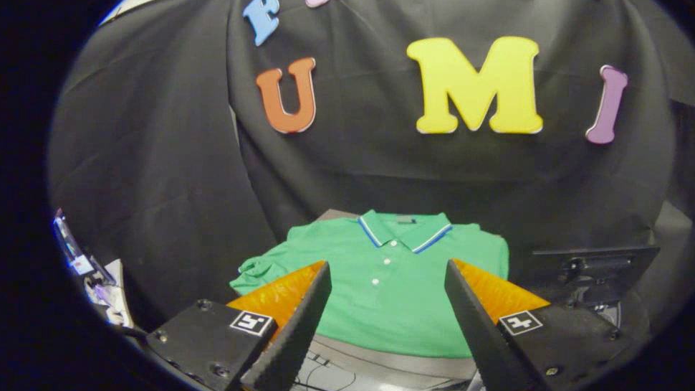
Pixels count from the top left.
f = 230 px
For this image, determine the depth of the green polo shirt at <385, 285>.
(a) 28 centimeters (b) 19 centimeters
(a) 28 centimeters
Using depth, how far is the green polo shirt at <385, 285> from the spot at <236, 29>?
(a) 134 centimeters (b) 95 centimeters
(a) 134 centimeters
Depth estimate for the spot at <236, 29>, please.
(a) 76 centimeters (b) 37 centimeters (c) 19 centimeters (d) 153 centimeters
(a) 76 centimeters
How far does the camera sit from the spot at <553, 184>?
(a) 51 centimeters (b) 11 centimeters (c) 24 centimeters (d) 110 centimeters
(a) 51 centimeters
